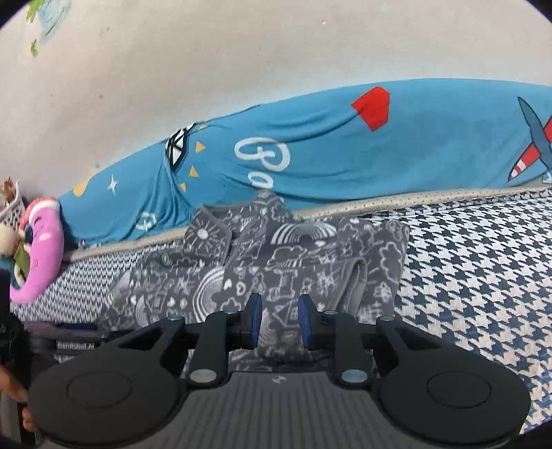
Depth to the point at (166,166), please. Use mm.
About 410 millimetres
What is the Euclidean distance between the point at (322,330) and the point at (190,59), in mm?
About 497 millimetres
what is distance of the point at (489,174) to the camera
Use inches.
About 10.8 inches
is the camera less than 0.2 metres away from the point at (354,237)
Nope
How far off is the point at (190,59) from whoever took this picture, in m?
About 0.371 metres
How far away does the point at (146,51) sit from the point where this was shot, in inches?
About 14.3 inches
